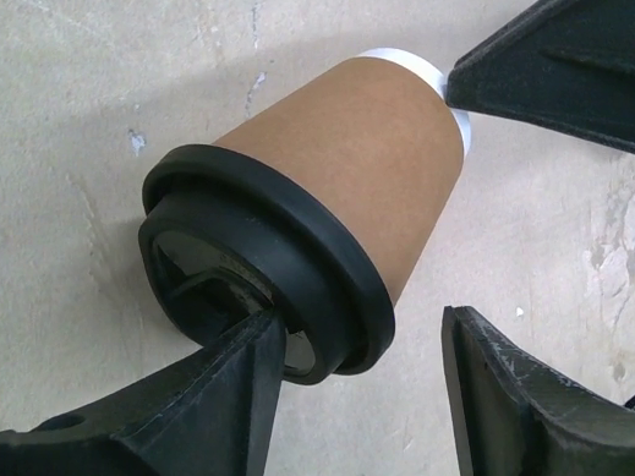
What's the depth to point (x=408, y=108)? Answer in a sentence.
From where the picture was taken, point (x=408, y=108) is about 6.6 inches away.
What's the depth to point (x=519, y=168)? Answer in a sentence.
From where the picture was taken, point (x=519, y=168) is about 11.3 inches away.
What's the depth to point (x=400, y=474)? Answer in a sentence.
From where the picture was taken, point (x=400, y=474) is about 9.7 inches away.
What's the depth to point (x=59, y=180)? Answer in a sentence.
From where the picture was taken, point (x=59, y=180) is about 7.4 inches away.
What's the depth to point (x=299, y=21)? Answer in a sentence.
From where the picture was taken, point (x=299, y=21) is about 8.9 inches away.
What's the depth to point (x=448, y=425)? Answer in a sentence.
From where the picture was taken, point (x=448, y=425) is about 10.3 inches away.
